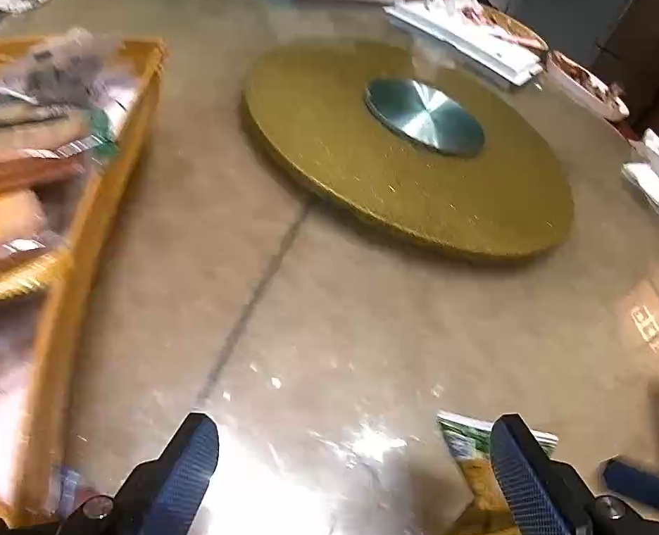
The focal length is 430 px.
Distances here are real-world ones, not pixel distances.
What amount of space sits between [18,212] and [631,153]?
0.806 m

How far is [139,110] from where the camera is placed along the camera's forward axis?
209 mm

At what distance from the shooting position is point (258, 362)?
21.2cm

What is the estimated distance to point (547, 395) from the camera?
24.6 cm

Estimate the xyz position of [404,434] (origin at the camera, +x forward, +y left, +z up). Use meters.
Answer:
(0.208, -0.038, -0.085)

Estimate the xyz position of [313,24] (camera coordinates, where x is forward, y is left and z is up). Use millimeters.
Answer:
(488, 24, 309)

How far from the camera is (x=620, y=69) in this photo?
129.1 centimetres

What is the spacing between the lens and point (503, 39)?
0.615m

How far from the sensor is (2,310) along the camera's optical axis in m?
0.148

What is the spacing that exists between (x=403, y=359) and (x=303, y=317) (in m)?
0.061

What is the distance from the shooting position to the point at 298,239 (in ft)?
0.884

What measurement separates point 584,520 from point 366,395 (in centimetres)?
15.9

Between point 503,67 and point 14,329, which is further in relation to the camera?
point 503,67

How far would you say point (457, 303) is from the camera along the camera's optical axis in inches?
10.75

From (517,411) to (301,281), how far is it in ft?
0.498

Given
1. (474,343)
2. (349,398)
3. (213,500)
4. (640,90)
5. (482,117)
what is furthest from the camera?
(640,90)

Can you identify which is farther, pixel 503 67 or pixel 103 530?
pixel 503 67

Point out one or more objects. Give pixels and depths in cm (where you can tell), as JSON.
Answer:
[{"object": "packet", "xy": [481, 492]}, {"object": "round biscuit pack", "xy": [13, 148], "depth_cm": 14.1}]
